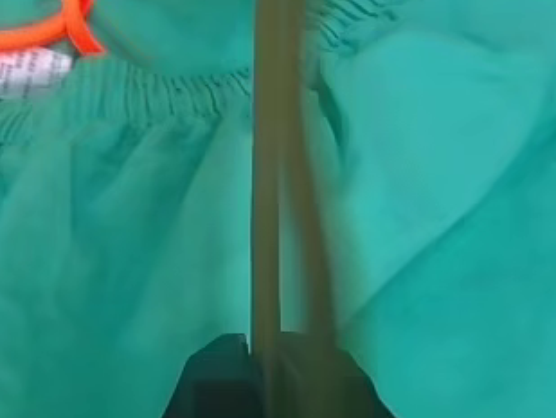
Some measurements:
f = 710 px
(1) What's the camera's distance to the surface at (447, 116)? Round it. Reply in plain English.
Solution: That's 16 cm.
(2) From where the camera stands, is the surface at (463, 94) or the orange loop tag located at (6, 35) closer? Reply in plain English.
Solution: The surface at (463, 94) is nearer the lens.
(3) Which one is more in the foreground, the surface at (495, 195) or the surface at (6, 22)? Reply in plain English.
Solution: The surface at (495, 195), by the look of it.
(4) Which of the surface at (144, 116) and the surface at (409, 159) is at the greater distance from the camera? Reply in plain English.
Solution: I think the surface at (144, 116).
